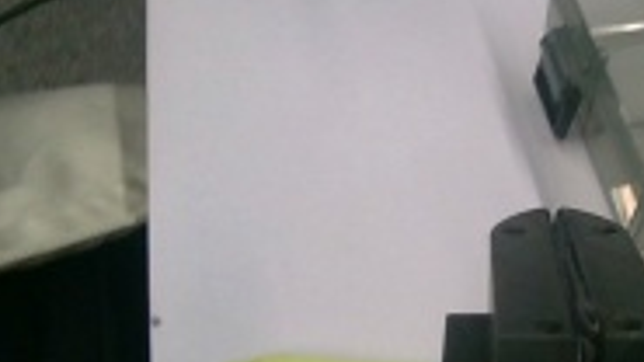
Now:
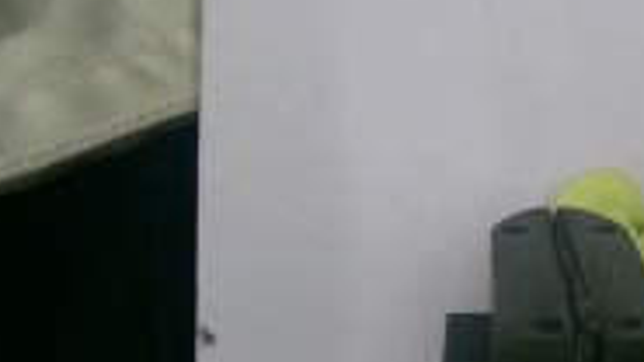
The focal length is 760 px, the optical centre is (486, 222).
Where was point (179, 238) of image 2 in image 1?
[120, 302]
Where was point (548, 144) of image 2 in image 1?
[332, 222]
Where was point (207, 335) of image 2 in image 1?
[156, 321]
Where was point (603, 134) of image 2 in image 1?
[359, 216]
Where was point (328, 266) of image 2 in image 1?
[220, 285]
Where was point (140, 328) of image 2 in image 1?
[97, 354]
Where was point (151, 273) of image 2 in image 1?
[103, 322]
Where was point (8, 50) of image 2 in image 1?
[6, 197]
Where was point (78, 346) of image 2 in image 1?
out of view
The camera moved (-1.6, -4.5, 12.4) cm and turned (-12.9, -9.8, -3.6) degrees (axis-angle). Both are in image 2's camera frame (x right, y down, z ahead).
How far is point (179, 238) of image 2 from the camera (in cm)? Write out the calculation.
Same point in image 1: (120, 302)
Lens distortion: small
Corrected for the turn = (120, 302) rotated by (12.9, 9.8, 3.6) degrees = (270, 112)
Parallax in y = 112 − 238 = -126 px
Pixels from centre = 112 − 222 = -110 px
Depth = (focal length × move down − pixels from centre × move ahead) / parallax = (760 × (-4.5) − (-110) × 12.4) / (-126) = (-3420 − (-1364)) / (-126) = -2056 / (-126) = 16.3 cm
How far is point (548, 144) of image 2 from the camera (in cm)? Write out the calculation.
Same point in image 1: (332, 222)
Lens distortion: small
Corrected for the turn = (332, 222) rotated by (12.9, 9.8, 3.6) degrees = (468, 44)
Parallax in y = 44 − 144 = -100 px
Pixels from centre = 44 − 222 = -178 px
Depth = (focal length × move down − pixels from centre × move ahead) / parallax = (760 × (-4.5) − (-178) × 12.4) / (-100) = (-3420 − (-2207.2)) / (-100) = -1212.8 / (-100) = 12.1 cm
